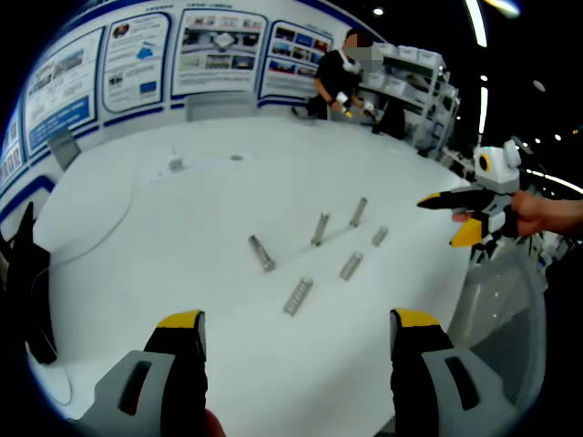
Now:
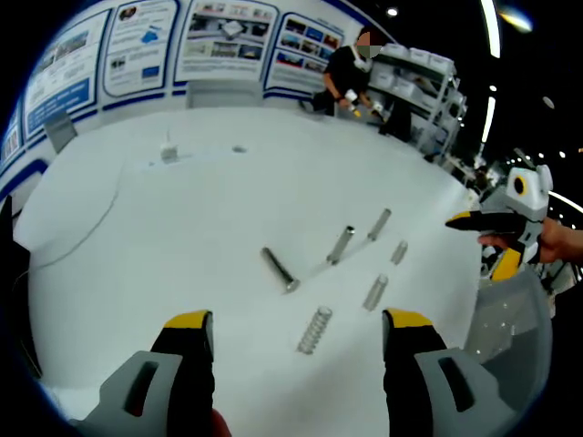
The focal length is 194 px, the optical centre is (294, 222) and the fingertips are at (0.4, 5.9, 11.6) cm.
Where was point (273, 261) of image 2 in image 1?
[258, 247]
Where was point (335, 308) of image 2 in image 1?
[316, 278]
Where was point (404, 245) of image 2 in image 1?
[384, 230]
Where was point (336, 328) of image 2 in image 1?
[317, 294]
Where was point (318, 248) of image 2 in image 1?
[301, 234]
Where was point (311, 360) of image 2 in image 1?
[294, 319]
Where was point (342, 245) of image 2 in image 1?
[320, 229]
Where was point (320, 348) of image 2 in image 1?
[302, 310]
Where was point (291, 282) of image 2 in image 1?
[267, 262]
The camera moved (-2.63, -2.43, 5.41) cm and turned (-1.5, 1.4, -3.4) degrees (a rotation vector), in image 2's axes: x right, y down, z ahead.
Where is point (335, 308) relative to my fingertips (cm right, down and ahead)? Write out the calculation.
In image 1: (316, 278)
Lens distortion: too large to triangulate
Estimated depth ≈ 19.6 cm
Right of the camera ≈ 4.5 cm
Down from the camera ≈ 9.4 cm
Offset = (right, down, depth) - fingertips = (4.5, 9.4, 19.6) - (0.4, 5.9, 11.6) = (4.1, 3.5, 8.0) cm
Between the fingers? no
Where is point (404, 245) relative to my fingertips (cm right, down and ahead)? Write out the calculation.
In image 1: (384, 230)
Lens distortion: too large to triangulate
Estimated depth ≈ 28.6 cm
Right of the camera ≈ 18.2 cm
Down from the camera ≈ 3.7 cm
Offset = (right, down, depth) - fingertips = (18.2, 3.7, 28.6) - (0.4, 5.9, 11.6) = (17.8, -2.2, 17.0) cm
Between the fingers? no
